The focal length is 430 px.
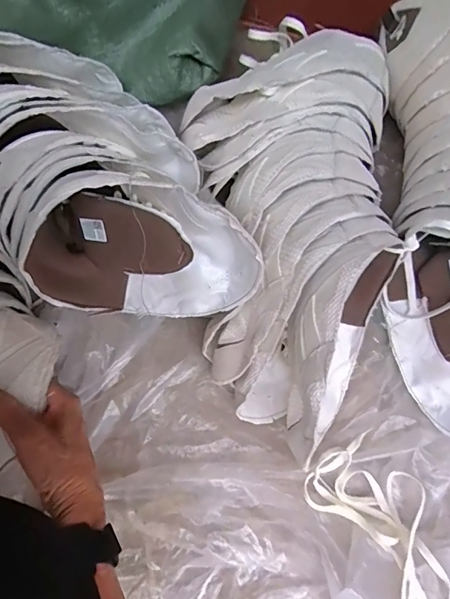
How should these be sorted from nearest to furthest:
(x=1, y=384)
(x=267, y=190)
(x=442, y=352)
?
(x=1, y=384)
(x=267, y=190)
(x=442, y=352)

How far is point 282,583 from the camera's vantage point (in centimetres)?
44.4

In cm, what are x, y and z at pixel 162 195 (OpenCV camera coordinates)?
(-6.1, -10.1, 41.3)

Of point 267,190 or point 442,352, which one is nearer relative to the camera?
point 267,190

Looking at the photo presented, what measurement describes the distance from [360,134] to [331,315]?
8.17 inches

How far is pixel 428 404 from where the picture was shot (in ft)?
1.57

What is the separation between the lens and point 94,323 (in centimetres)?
48.9

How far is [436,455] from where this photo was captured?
450mm

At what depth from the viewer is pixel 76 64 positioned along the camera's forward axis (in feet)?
1.64

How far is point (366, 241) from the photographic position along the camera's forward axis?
1.290 feet

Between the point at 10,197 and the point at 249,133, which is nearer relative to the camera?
the point at 10,197

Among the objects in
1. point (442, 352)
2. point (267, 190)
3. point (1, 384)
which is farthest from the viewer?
point (442, 352)

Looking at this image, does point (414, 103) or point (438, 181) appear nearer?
point (438, 181)

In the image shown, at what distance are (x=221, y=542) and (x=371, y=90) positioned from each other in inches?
19.94

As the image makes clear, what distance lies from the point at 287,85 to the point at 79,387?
0.40 metres

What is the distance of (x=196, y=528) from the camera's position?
1.482 ft

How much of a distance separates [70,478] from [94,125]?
1.095 ft

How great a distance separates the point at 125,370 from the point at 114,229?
0.548 ft

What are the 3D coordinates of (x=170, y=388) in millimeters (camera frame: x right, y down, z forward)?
(-64, 104, 493)

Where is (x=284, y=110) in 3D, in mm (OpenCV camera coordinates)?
(61, -194, 439)

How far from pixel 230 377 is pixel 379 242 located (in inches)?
7.85

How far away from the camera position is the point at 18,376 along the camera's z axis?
367 millimetres

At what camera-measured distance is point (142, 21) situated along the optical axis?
0.54 meters
